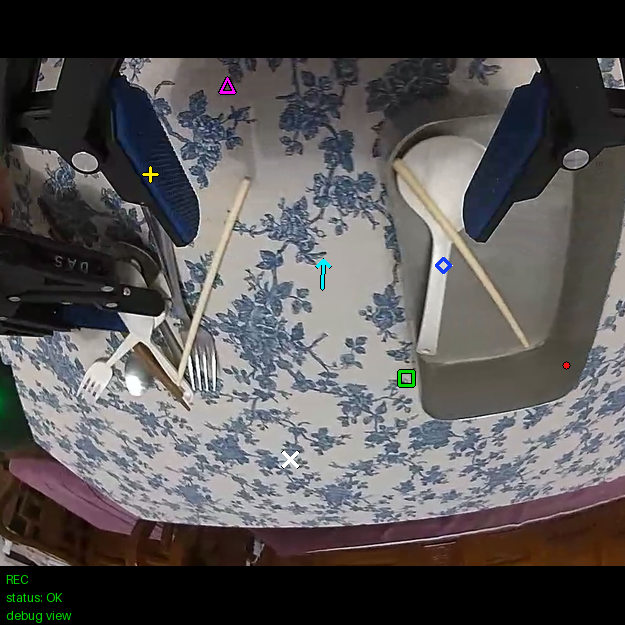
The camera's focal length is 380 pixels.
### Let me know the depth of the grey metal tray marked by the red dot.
9.3 inches

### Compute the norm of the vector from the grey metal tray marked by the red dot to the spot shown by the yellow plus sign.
11.1 inches

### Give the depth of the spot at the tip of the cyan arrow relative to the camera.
9.5 inches

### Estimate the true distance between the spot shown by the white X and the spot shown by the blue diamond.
11.9 inches

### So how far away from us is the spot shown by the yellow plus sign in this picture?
3.3 inches

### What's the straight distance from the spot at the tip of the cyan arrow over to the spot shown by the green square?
5.3 inches

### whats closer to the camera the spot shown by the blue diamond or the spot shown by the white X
The spot shown by the blue diamond

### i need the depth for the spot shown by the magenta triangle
6.7 inches

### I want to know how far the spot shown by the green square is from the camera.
12.3 inches

